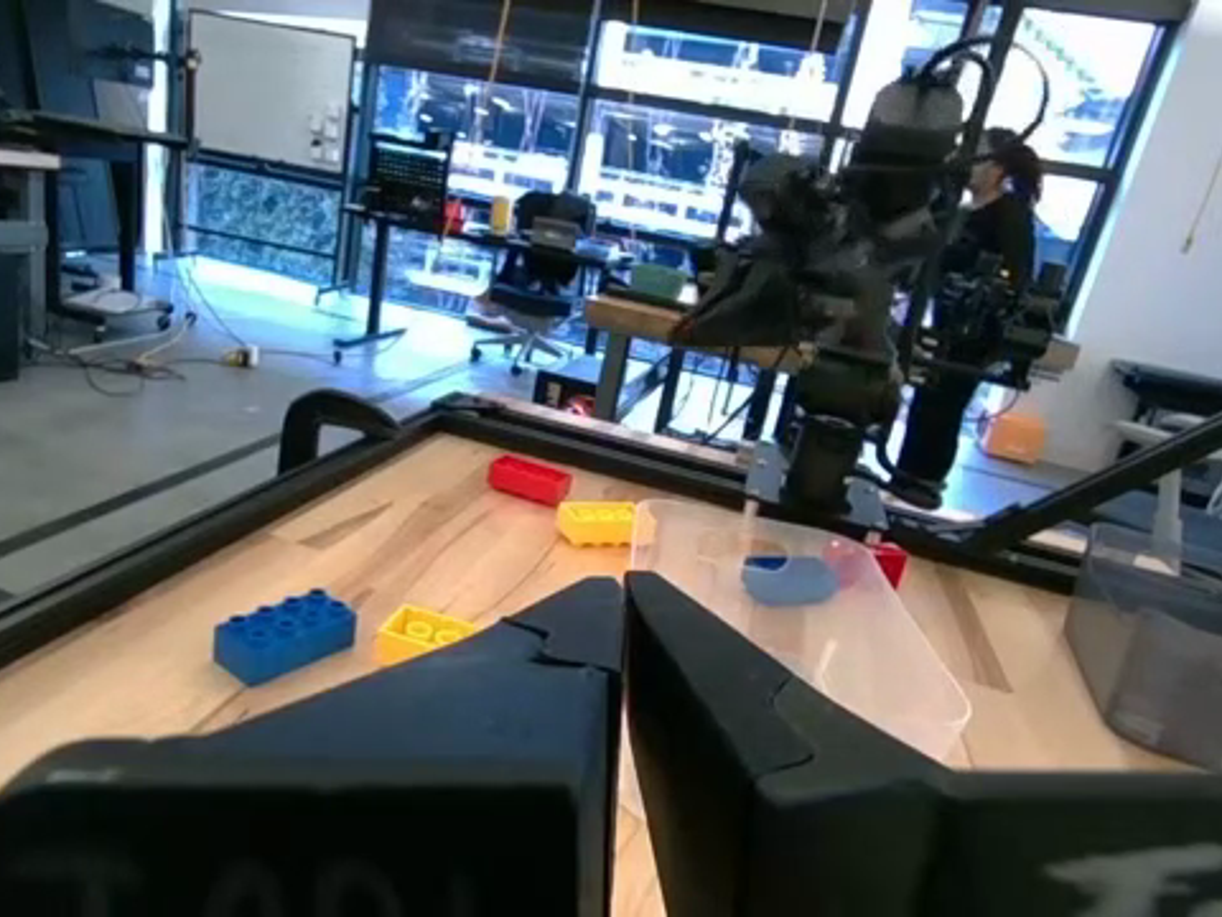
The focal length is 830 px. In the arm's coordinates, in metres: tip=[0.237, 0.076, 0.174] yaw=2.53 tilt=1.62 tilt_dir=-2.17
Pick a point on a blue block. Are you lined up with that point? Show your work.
Blue block: pixel (276, 638)
Where the gripper would land if lowered vertically: below the image
Error right in the image ≈ -0.114 m
Error up in the image ≈ 0.263 m
Image right, in the arm's axes = (cos(yaw), sin(yaw)) = (cos(2.53), sin(2.53)) = (-0.819, 0.574)
Image up, in the arm's axes = (-sin(yaw), cos(yaw)) = (-0.574, -0.819)
Move = error right × image right + error up × image up = -0.114 × (-0.819, 0.574) + 0.263 × (-0.574, -0.819) = (-0.058, -0.281) m
Target = tip + move = (0.237, 0.076) + (-0.058, -0.281) = (0.179, -0.205) m
Length of the move = √((-0.058)² + (-0.281)²) = 0.287 m
Lined up (within 0.02 m)? 0.287 ≥ 0.02, so no
